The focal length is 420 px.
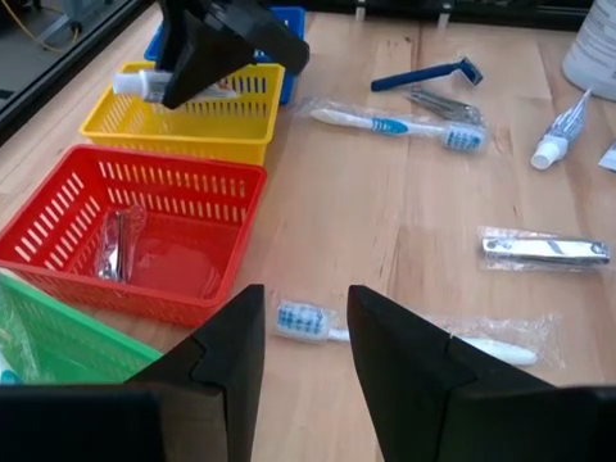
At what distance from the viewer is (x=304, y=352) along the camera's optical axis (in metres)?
0.260

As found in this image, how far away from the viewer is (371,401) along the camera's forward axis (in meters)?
0.090

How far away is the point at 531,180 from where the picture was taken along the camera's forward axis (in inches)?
14.47

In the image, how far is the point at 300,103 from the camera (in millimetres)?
435

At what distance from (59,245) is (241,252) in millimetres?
145

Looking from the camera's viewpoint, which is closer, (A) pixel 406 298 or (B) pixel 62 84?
(A) pixel 406 298

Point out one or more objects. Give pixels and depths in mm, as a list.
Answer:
- nail clipper [544,250]: 307 mm
- wrapped toothbrush [306,321]: 258 mm

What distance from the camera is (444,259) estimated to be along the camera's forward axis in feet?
1.019

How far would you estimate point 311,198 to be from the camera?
347mm

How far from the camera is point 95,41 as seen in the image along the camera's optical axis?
49.7cm

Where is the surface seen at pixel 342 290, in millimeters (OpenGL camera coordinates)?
(23, -41, -290)

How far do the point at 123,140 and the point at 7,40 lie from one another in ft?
9.111

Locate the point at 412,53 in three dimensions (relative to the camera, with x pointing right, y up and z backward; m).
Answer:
(0.123, 0.212, -0.508)

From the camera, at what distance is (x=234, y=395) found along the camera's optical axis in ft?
0.218

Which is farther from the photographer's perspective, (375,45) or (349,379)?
(375,45)

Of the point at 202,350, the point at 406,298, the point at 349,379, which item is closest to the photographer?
the point at 202,350

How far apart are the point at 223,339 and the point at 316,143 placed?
0.337 meters

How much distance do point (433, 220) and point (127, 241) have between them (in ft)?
0.774
